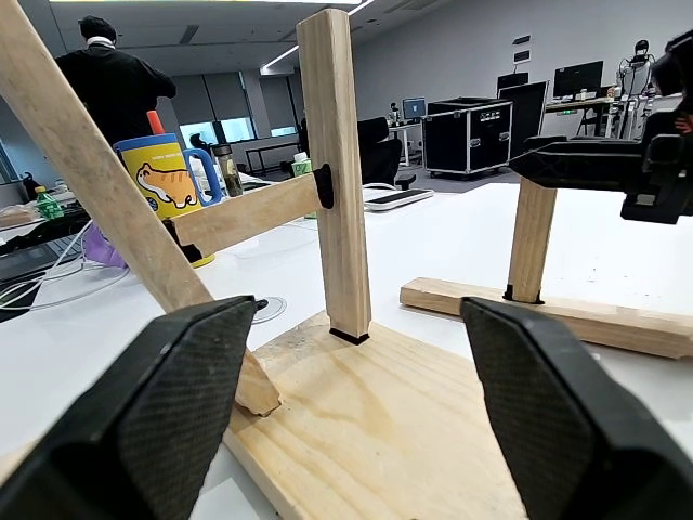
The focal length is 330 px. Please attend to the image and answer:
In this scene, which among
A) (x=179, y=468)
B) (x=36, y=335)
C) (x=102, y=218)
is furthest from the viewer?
(x=36, y=335)

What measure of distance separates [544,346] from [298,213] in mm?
176

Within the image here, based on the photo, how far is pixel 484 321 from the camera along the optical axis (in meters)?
0.08

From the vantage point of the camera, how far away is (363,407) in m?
0.20

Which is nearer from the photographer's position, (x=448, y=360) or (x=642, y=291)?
(x=448, y=360)

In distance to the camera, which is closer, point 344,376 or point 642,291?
point 344,376

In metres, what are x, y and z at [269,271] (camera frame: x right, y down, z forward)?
(-0.126, -0.018, 0.490)

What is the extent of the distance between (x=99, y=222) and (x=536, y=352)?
0.17 metres

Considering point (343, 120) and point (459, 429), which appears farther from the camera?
point (343, 120)

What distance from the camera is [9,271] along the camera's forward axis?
0.73 metres

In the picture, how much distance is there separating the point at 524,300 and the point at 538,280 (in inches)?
0.77

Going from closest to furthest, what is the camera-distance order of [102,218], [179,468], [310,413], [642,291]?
[179,468] → [102,218] → [310,413] → [642,291]

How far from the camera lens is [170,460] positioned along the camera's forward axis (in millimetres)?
60

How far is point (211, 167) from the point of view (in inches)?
23.08

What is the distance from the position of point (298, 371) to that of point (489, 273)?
24.7 cm

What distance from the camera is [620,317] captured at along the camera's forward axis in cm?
24.0

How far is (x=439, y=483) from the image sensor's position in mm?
149

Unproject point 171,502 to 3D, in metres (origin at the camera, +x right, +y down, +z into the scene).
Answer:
(-0.034, 0.041, 0.061)

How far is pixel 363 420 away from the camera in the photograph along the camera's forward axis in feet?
0.61

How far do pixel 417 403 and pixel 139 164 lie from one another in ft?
1.72

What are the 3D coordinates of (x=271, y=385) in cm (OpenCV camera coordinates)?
(-5.0, 6.3, 20.2)

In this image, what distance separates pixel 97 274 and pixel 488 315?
74.0 cm

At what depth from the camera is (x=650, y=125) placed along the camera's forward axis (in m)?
0.19
